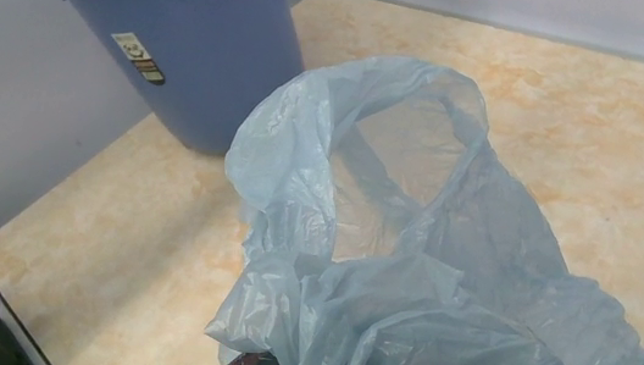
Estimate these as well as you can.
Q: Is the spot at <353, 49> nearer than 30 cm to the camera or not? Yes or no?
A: No
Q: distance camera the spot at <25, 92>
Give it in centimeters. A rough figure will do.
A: 74 cm
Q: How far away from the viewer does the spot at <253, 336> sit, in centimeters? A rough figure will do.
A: 10 cm
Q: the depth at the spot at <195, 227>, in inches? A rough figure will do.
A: 25 in
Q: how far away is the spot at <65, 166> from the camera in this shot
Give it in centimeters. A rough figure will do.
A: 82 cm
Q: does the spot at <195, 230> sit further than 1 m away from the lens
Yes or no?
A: No
